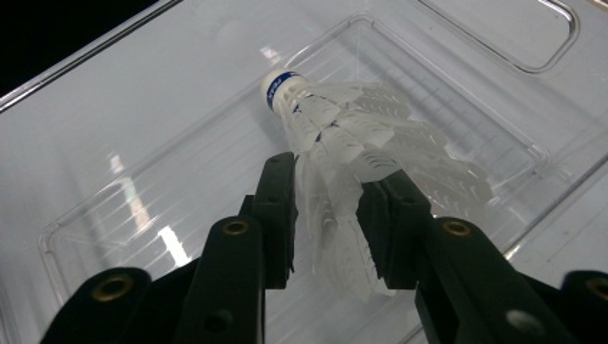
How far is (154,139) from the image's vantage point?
0.663ft

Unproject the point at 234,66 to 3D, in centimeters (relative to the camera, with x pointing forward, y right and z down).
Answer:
(21.7, -4.8, -7.3)

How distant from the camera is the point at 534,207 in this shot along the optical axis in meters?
0.156

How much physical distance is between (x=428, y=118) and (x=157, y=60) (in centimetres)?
19.4

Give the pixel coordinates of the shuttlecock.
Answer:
(344, 135)

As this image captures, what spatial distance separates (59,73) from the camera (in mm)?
238

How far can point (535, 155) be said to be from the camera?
16.6 centimetres

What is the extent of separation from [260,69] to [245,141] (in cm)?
5.5

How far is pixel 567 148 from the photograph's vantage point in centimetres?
16.6

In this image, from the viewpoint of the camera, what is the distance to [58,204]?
0.193 metres

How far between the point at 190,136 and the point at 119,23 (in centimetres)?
13.5

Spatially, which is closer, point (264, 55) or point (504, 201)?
point (504, 201)

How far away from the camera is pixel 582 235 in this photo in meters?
0.148

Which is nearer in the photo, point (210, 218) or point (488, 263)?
point (488, 263)

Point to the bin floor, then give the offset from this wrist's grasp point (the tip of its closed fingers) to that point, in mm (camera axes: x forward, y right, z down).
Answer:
(114,165), offset (86, -130, -11)

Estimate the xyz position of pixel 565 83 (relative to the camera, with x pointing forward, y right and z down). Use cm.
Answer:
(18.0, 15.3, -5.1)

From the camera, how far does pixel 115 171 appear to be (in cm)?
19.7

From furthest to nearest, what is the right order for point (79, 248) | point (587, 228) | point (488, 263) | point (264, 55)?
point (264, 55) → point (79, 248) → point (587, 228) → point (488, 263)
